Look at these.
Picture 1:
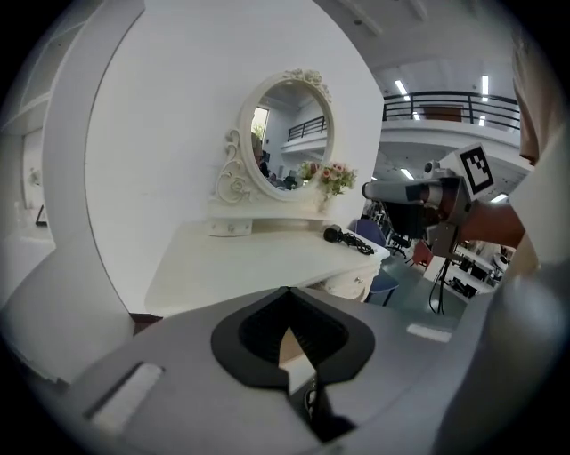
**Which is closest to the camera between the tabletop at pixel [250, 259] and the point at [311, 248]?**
The closer one is the tabletop at pixel [250, 259].

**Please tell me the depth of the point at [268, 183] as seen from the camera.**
Close to 60.2 centimeters.

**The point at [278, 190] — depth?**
63.8 centimeters, roughly.

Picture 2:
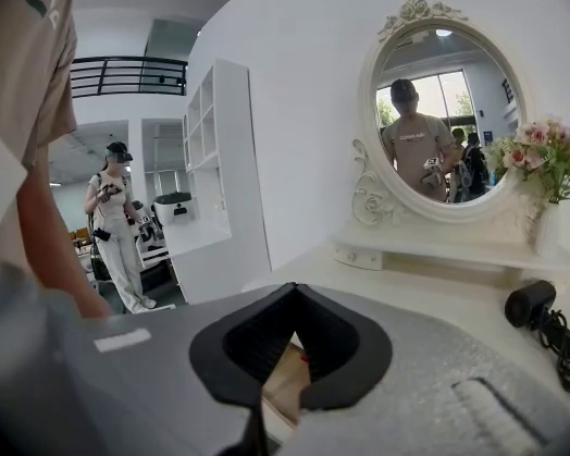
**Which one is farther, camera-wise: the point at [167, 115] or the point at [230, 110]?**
The point at [167, 115], by depth.

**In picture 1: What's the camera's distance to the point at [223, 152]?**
I'd estimate 48.5 centimeters.

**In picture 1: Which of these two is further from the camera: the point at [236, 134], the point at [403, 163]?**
The point at [403, 163], I'd say.

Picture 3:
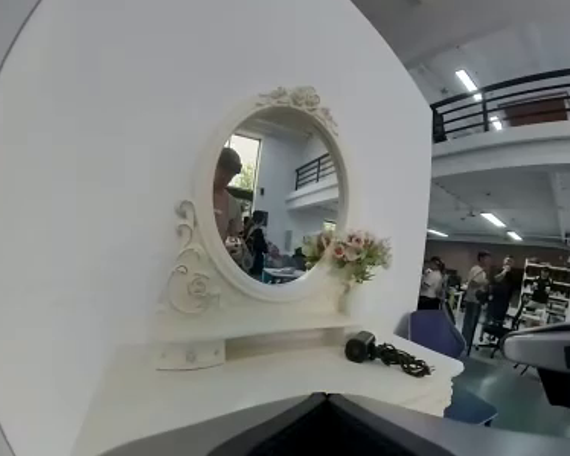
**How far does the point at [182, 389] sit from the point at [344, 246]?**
Looks like 57.9 centimeters.

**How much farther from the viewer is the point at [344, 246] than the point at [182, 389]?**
The point at [344, 246] is farther by 30.4 centimeters.

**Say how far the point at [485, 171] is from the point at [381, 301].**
Close to 254.3 centimeters.

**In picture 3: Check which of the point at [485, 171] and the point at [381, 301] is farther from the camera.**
The point at [485, 171], by depth.

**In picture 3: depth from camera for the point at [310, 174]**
It's about 81.9 centimeters away.

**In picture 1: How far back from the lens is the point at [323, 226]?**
It's 72.5 centimeters away.

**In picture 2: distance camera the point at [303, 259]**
Approximately 61.8 centimeters.

